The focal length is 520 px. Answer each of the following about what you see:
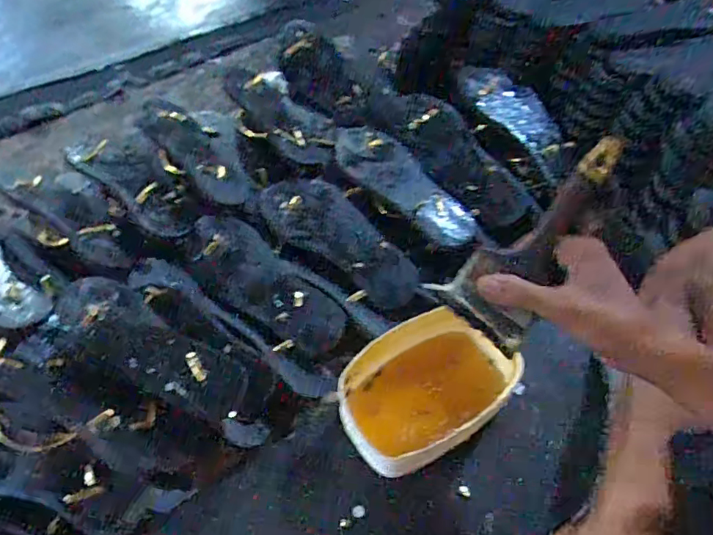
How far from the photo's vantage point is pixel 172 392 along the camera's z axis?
0.567 m

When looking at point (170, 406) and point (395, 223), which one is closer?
point (170, 406)

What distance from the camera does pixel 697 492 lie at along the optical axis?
471 mm

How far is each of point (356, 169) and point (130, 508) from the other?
501 millimetres

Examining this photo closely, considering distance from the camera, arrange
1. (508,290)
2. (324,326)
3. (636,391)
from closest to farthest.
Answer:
(508,290)
(636,391)
(324,326)

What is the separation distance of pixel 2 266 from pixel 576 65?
81.4 cm

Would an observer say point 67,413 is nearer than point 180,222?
Yes

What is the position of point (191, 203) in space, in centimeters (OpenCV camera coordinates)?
(-22.2, -8.5, 68.9)

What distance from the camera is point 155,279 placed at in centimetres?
63.2

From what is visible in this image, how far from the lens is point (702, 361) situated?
52.3 centimetres

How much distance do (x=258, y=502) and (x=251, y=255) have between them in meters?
0.300

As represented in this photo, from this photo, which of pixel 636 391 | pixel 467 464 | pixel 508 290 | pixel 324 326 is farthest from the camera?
pixel 324 326

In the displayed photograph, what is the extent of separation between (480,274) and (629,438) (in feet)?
0.775

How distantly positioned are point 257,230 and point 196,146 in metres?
0.167

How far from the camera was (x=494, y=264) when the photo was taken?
1.469 ft

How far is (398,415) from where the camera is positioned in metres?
0.604

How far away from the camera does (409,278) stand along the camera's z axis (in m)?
0.672

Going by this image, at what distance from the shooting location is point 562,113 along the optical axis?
77.7 cm

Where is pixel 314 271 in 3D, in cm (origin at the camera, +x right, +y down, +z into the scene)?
(-5.6, 0.5, 67.7)

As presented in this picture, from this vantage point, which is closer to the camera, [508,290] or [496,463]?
[508,290]

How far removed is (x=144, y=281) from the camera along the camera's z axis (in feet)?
2.076

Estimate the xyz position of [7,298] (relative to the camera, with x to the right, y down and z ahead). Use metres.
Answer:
(-0.415, 0.036, 0.594)

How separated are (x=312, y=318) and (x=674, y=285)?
38.8 centimetres
